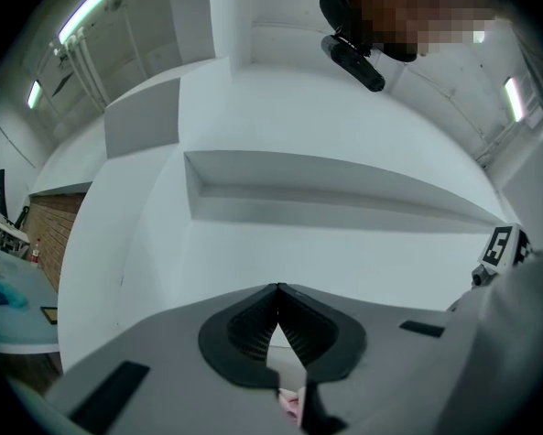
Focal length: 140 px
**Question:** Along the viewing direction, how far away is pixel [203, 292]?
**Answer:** 34.0 cm.

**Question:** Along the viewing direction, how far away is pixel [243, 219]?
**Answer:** 43.6 cm.

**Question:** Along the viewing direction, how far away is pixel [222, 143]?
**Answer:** 34.2 cm.

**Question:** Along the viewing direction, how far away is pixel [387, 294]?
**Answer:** 34.1 cm.

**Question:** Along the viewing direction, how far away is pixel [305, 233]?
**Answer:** 42.2 cm.

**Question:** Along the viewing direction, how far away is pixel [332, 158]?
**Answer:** 34.8 cm.

